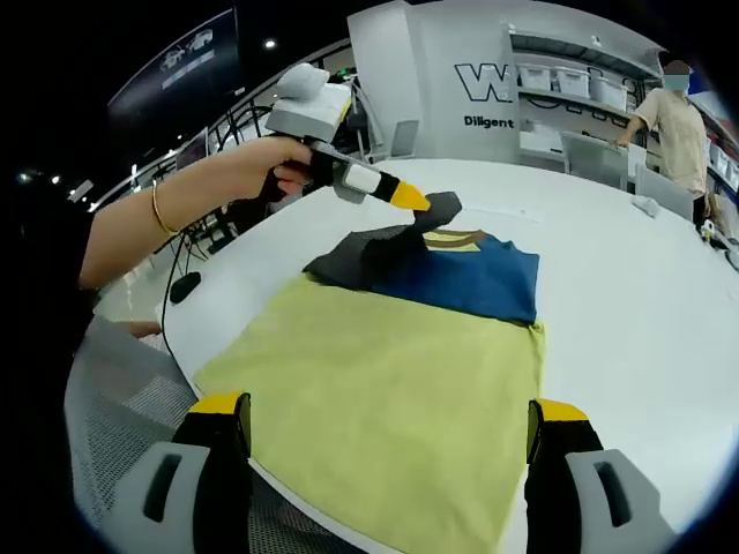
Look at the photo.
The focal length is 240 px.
Of the spot at pixel (x=243, y=306) and the spot at pixel (x=457, y=151), which one is farther from the camera? Tell me briefly. Answer: The spot at pixel (x=457, y=151) is deeper.
So how far is the spot at pixel (x=457, y=151) from the spot at pixel (x=495, y=184)? Measure in centimetres. Tell me briefly. Answer: 209.6 centimeters
Length of the straight line joining the spot at pixel (x=402, y=128) and the spot at pixel (x=462, y=329)? Measure in centimetres. Tell me briefly. Answer: approx 237.1 centimeters
